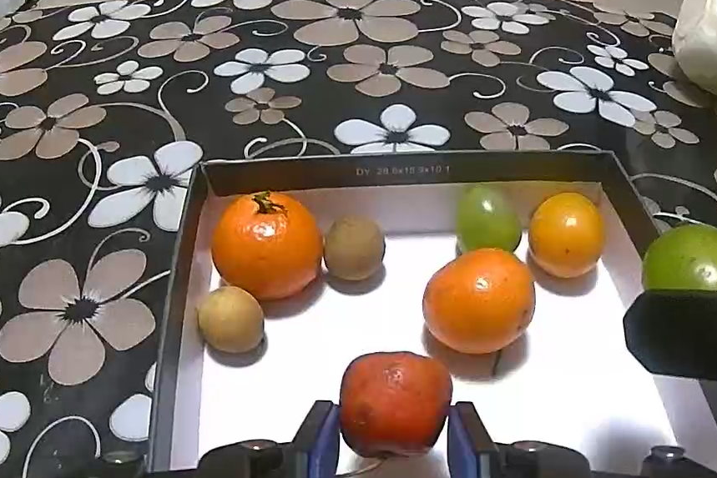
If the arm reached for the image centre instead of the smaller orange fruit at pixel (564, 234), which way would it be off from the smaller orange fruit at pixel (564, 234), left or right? Left
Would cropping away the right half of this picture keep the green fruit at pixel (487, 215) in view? No
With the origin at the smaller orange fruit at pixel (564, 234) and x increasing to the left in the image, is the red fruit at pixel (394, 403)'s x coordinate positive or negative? Positive
